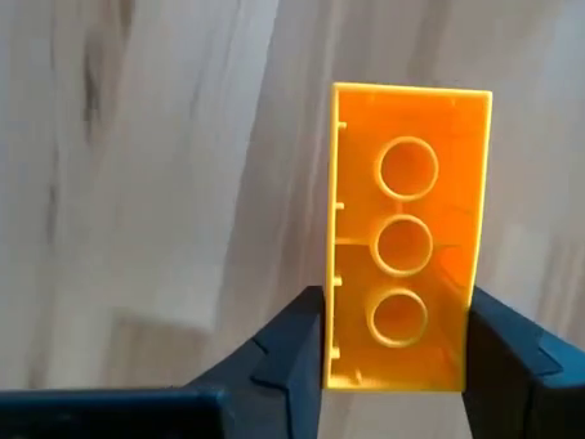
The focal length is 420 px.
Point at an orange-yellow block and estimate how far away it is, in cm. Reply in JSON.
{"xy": [410, 131], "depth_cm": 8.6}
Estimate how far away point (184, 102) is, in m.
0.136
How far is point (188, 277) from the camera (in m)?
0.139
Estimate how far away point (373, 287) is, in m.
0.090
